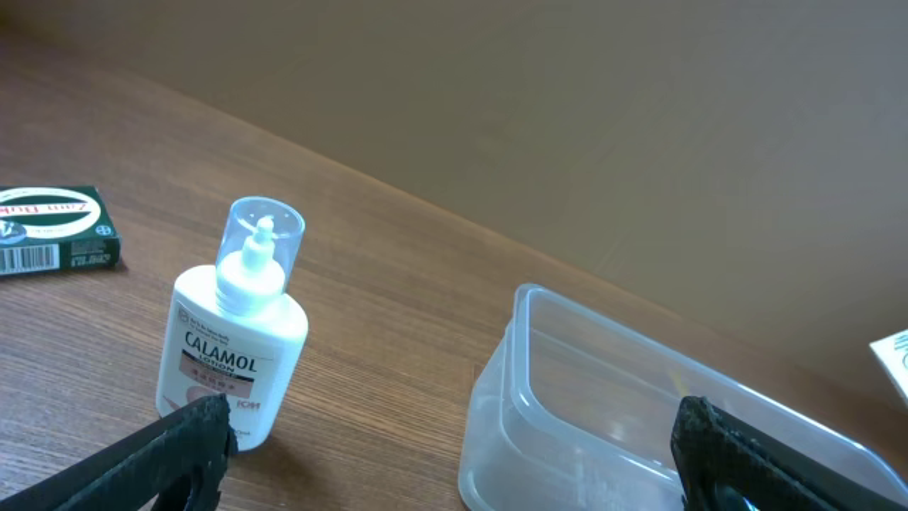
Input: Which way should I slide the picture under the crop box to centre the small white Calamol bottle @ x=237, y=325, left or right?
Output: right
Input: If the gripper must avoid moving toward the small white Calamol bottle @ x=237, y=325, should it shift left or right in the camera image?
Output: right
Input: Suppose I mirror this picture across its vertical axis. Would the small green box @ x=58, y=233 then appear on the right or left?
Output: right
